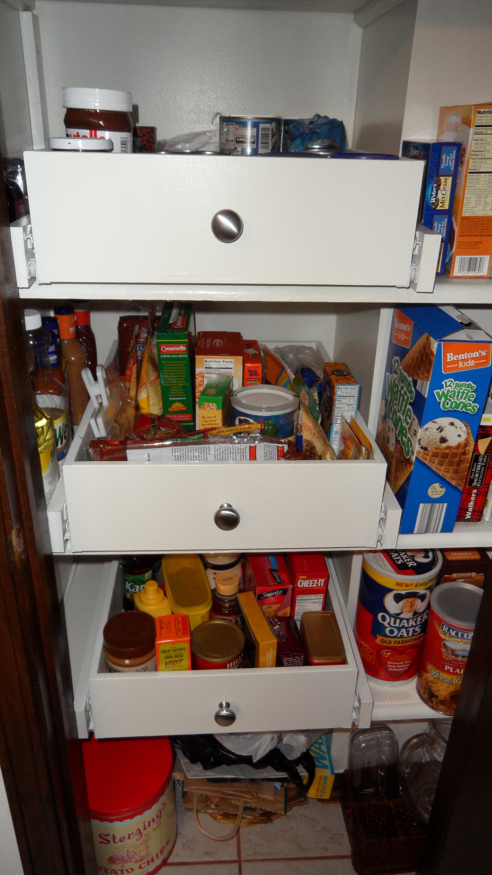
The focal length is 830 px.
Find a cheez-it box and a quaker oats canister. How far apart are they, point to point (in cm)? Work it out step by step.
Cheez-it box: at (308, 583), depth ≈ 138.6 cm
Quaker oats canister: at (394, 611), depth ≈ 135.3 cm
Offset in the image plane ≈ 14.4 cm
Depth offset = 138.6 − 135.3 = 3.3 cm
Straight-line distance = √(offset in the image plane² + depth offset²) = √(14.4² + 3.3²) = 14.8 cm
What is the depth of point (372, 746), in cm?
168.9
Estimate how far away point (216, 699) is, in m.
1.28
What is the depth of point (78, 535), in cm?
114.2
